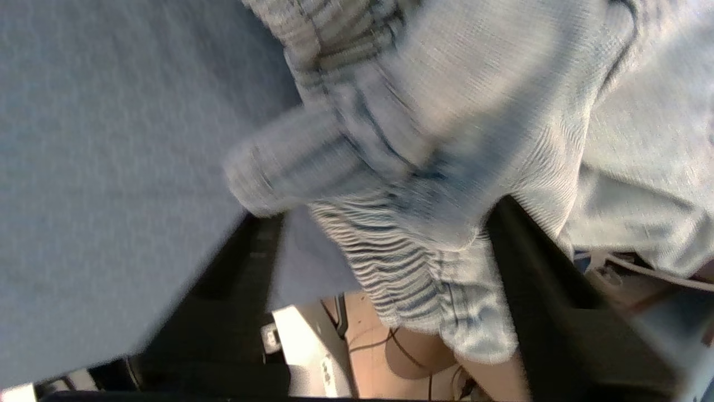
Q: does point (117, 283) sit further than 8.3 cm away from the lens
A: Yes.
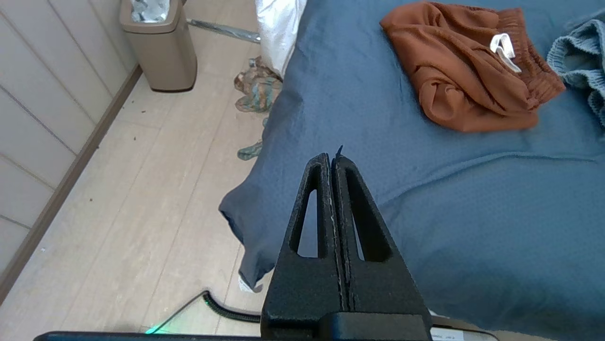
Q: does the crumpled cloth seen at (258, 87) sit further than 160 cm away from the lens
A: No.
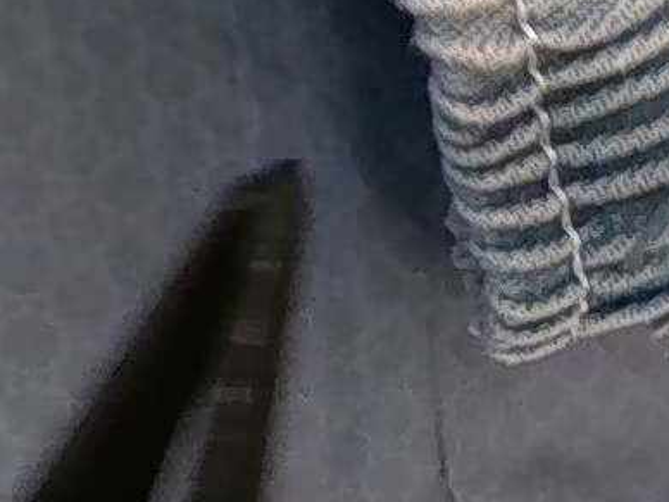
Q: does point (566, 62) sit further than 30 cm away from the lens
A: No.
